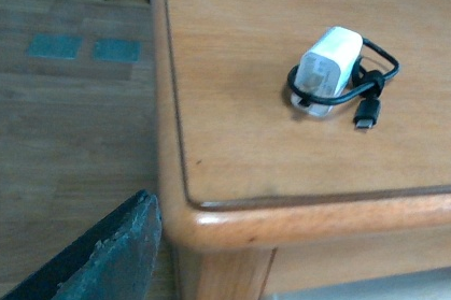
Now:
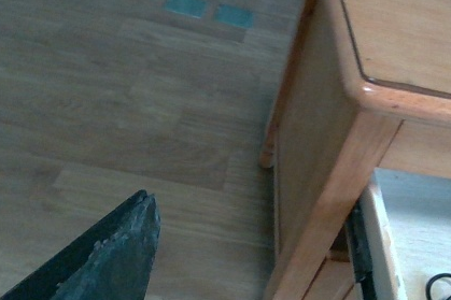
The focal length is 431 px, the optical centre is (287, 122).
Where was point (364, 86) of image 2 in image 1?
[193, 218]
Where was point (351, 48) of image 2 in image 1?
[176, 142]
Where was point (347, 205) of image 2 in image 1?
out of view
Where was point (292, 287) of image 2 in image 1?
out of view
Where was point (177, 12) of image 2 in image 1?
[44, 56]
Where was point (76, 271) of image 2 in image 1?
on the gripper
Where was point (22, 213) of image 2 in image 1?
out of view
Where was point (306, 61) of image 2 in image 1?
hidden
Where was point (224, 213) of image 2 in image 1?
out of view
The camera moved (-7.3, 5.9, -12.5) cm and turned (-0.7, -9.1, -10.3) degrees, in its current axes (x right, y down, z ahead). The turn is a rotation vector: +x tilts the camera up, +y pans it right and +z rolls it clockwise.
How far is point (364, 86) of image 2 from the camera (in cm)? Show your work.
Match in image 1: (193, 218)
Lens distortion: small
Corrected for the turn = (193, 218) rotated by (0.7, 9.1, 10.3) degrees = (248, 198)
Disparity in x = 248 - 364 = -116 px
Pixels from centre = 248 - 287 = -39 px
Depth = (focal length × move right - pixels from centre × move ahead) / disparity = (431 × (-7.3) - (-39) × (-12.5)) / (-116) = (-3146.3 - 487.5) / (-116) = -3633.8 / (-116) = 31.3 cm
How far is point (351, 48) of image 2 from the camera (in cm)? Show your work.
Match in image 1: (176, 142)
Lens distortion: small
Corrected for the turn = (176, 142) rotated by (0.7, 9.1, 10.3) degrees = (245, 123)
Disparity in x = 245 - 351 = -106 px
Pixels from centre = 245 - 287 = -42 px
Depth = (focal length × move right - pixels from centre × move ahead) / disparity = (431 × (-7.3) - (-42) × (-12.5)) / (-106) = (-3146.3 - 525) / (-106) = -3671.3 / (-106) = 34.6 cm
